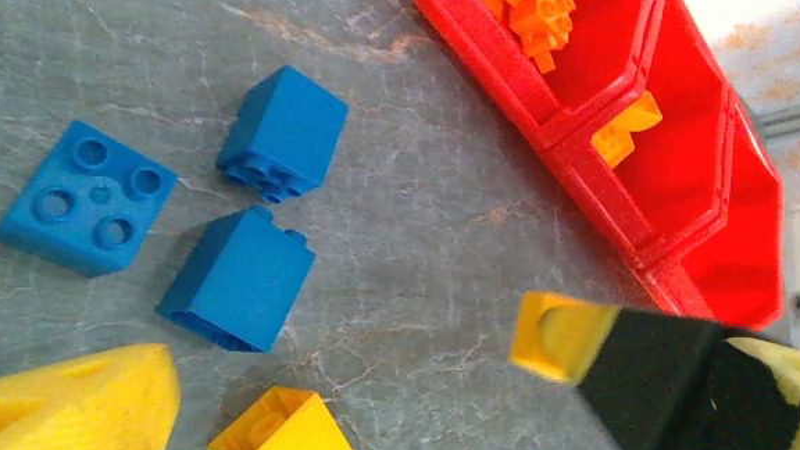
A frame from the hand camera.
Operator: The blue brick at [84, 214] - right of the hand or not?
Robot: No
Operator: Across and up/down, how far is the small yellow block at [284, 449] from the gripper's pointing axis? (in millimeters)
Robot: Left 51 mm / down 89 mm
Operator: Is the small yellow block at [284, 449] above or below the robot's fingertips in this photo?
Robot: Below
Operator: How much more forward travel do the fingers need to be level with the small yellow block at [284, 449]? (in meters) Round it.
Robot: 0.05 m
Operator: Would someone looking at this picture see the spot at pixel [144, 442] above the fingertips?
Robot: No
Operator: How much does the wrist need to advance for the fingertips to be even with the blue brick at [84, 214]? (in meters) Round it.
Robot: 0.06 m
